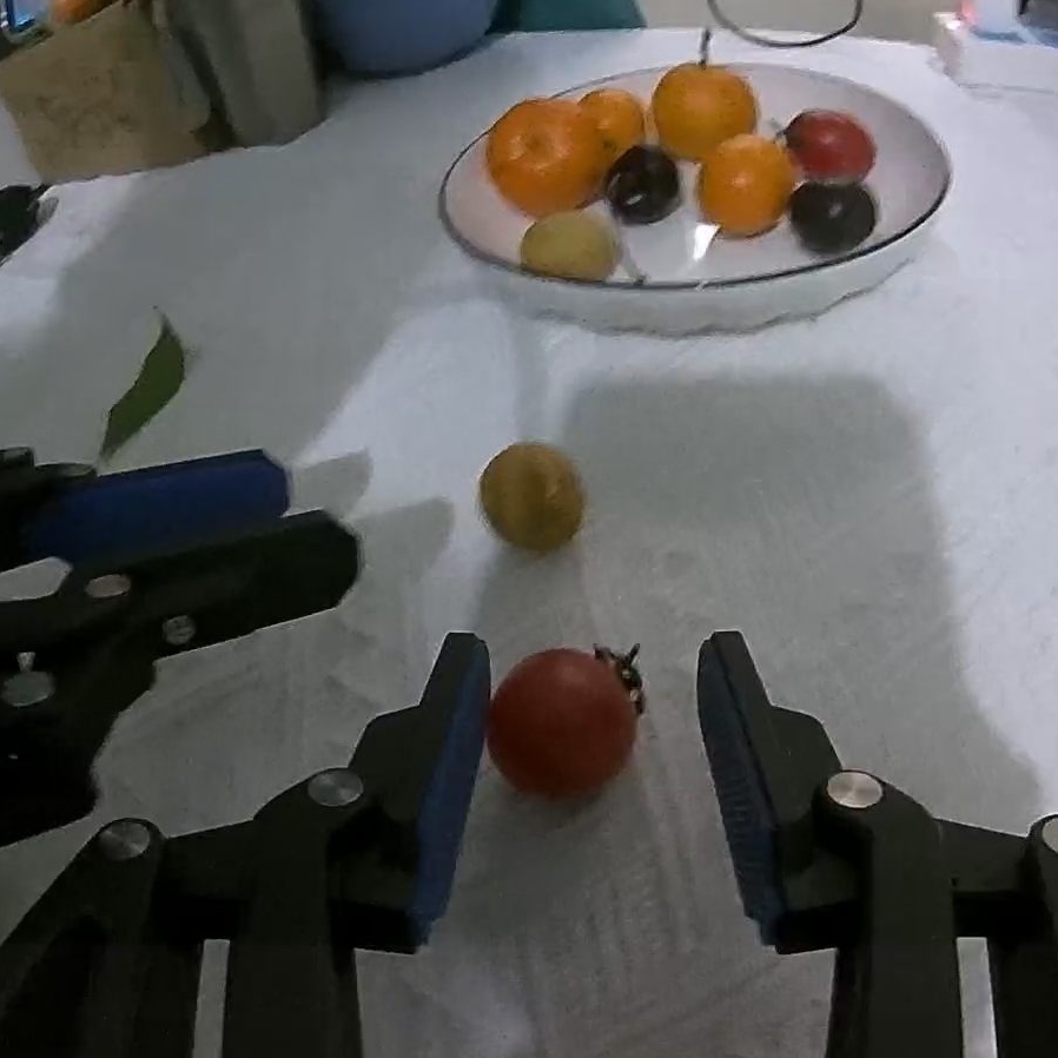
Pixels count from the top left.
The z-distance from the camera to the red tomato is 12cm.
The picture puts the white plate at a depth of 18cm.
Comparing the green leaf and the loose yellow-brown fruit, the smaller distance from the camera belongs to the loose yellow-brown fruit.
